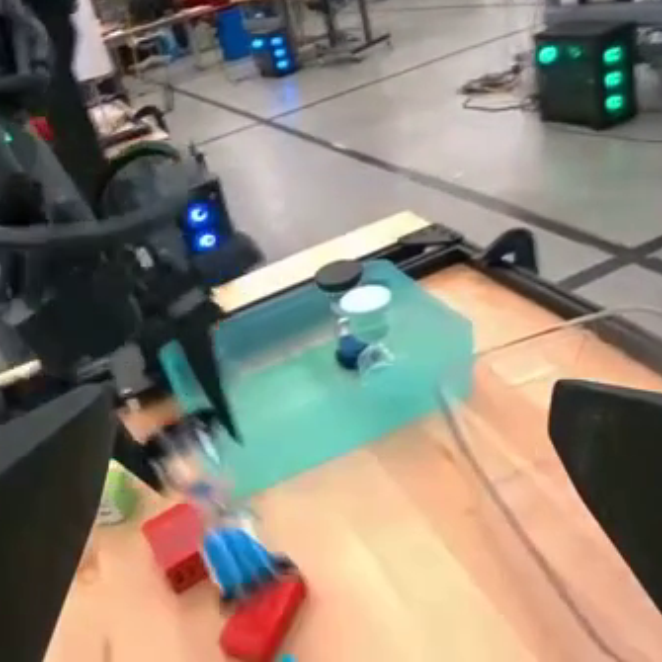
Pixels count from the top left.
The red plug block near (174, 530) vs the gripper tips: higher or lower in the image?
Lower
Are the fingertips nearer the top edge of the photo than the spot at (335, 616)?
Yes
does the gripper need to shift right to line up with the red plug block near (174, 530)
No
